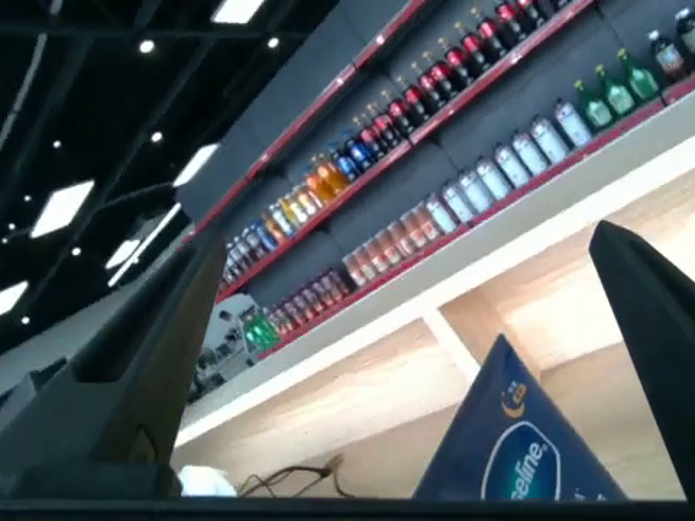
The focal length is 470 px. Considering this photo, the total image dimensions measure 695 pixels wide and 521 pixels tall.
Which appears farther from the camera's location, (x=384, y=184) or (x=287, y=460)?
(x=384, y=184)

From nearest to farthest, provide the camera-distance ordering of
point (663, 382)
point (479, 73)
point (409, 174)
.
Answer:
point (663, 382)
point (479, 73)
point (409, 174)

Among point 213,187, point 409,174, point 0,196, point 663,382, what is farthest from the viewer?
point 0,196

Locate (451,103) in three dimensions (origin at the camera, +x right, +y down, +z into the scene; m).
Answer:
(0.411, -0.620, 1.855)

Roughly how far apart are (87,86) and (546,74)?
11.859ft

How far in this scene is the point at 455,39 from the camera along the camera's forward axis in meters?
1.86

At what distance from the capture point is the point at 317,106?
7.122 feet

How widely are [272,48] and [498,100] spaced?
348.1 cm

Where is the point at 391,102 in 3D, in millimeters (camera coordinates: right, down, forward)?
(189, -669, 2001)

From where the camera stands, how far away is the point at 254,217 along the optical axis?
2.73m

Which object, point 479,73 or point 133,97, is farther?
point 133,97

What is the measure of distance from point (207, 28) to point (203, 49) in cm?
22.0

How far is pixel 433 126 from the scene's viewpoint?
6.321 feet

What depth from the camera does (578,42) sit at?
175.2 cm

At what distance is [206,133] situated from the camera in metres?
5.15

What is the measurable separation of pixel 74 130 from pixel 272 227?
2.79 metres

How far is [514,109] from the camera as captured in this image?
1961mm

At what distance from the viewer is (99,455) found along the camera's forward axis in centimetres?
6.7

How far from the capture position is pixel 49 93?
12.388 feet

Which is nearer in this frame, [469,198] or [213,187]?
[469,198]

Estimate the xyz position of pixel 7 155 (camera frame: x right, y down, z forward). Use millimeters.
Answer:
(-2748, -854, 4014)

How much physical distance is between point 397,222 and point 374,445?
160.6cm

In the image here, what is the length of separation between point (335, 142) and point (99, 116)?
2959 millimetres
